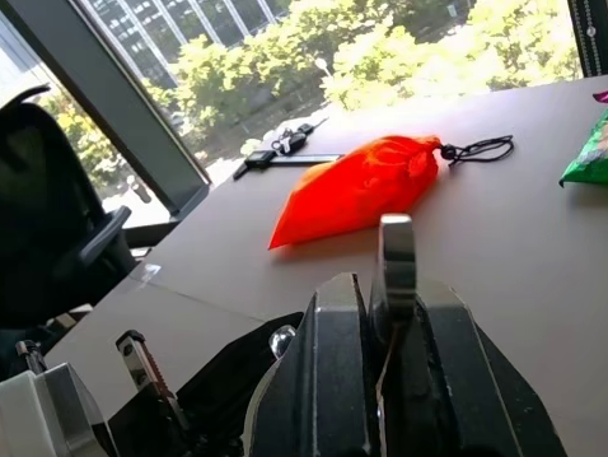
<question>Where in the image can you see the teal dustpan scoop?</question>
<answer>Teal dustpan scoop not visible.</answer>
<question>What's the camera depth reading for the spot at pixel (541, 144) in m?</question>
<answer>Approx. 0.484 meters.</answer>
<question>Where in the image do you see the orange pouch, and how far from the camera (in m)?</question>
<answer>(356, 189), 0.516 meters</answer>
